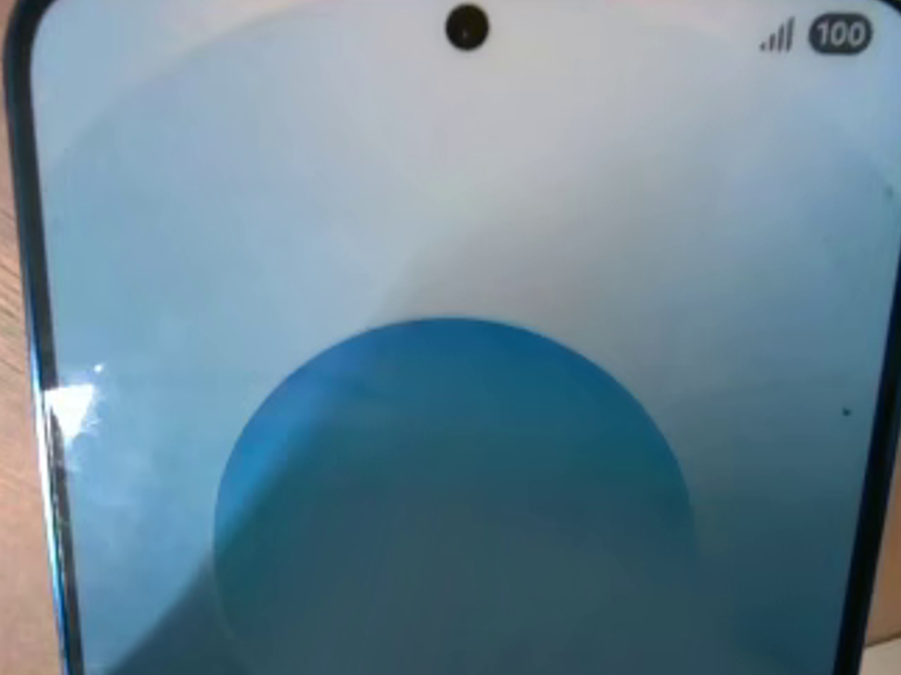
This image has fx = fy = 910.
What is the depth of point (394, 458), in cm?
7.8
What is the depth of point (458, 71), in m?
0.067
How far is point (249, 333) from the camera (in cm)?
7.5
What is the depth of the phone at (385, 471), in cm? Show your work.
Actual size: about 7.2 cm
Endpoints: (46, 471), (888, 471)
Size in the image = 888 - 46 = 842 px
Distance = focal length * actual size / size in the image = 910 * 7.2 / 842 = 7.8 cm
